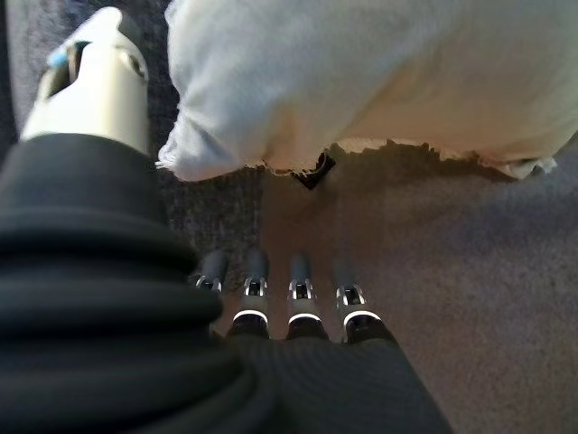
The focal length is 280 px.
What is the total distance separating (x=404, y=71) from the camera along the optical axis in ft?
0.41

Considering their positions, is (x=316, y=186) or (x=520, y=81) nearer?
(x=520, y=81)

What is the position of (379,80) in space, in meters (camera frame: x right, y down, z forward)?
(0.048, -0.052, 0.121)

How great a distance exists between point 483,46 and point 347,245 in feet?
0.99

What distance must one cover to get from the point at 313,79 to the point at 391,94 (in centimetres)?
4.8

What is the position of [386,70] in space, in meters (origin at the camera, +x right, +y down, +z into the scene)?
(0.050, -0.055, 0.119)

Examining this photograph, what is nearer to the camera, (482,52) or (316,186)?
(482,52)

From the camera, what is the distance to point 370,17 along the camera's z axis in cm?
10.4

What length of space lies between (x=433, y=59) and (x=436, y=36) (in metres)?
0.01

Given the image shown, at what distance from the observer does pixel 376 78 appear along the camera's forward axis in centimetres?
12.0

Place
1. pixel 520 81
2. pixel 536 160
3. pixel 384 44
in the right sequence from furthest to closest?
1. pixel 536 160
2. pixel 520 81
3. pixel 384 44

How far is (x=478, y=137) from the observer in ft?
0.66

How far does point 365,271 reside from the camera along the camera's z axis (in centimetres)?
39.0

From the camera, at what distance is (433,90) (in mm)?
144

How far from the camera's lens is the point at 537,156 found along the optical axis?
0.24 metres

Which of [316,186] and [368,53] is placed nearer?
[368,53]

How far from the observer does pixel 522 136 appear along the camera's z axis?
8.18 inches

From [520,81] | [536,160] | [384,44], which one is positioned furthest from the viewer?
[536,160]

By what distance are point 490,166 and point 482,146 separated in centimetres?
8.9

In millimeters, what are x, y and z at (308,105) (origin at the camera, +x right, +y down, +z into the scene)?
(18, -41, 121)

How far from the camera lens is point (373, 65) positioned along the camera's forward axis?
11.6cm
